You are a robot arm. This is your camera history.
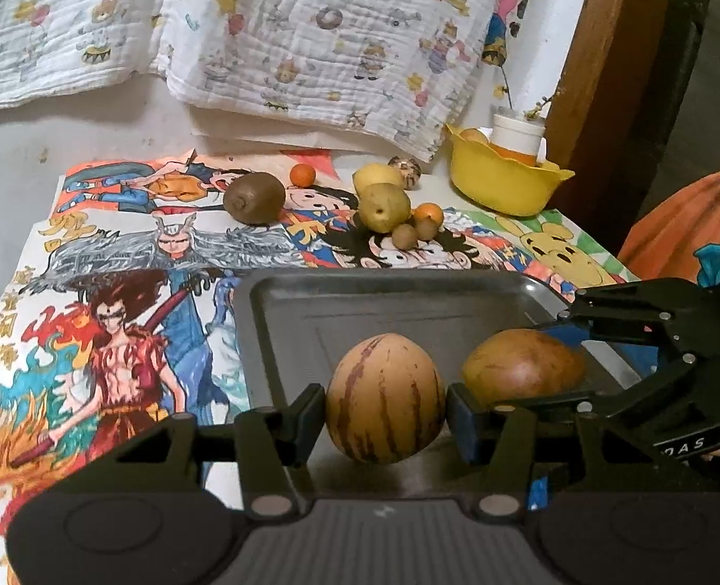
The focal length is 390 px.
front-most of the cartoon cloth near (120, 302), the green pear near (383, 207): The cartoon cloth
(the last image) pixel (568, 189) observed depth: 25.6 inches
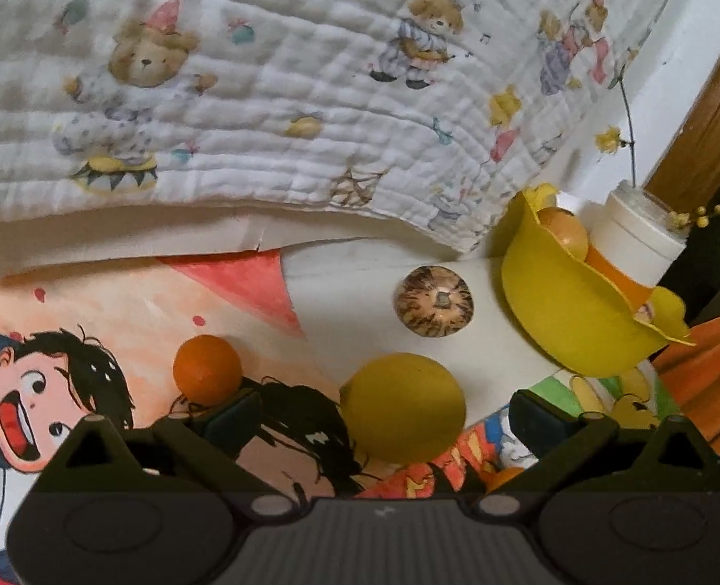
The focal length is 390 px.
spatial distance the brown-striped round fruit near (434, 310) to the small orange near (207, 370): 5.9 inches
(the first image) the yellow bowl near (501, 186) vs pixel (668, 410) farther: The yellow bowl near (501, 186)
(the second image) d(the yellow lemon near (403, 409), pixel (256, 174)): 4.9 inches
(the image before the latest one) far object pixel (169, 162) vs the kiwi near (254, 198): Pixel (169, 162)
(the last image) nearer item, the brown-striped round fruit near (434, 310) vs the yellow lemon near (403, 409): The yellow lemon
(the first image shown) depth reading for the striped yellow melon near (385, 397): 5.4 inches
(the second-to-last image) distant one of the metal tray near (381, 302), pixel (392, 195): Pixel (392, 195)
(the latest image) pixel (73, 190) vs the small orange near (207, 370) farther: The small orange near (207, 370)
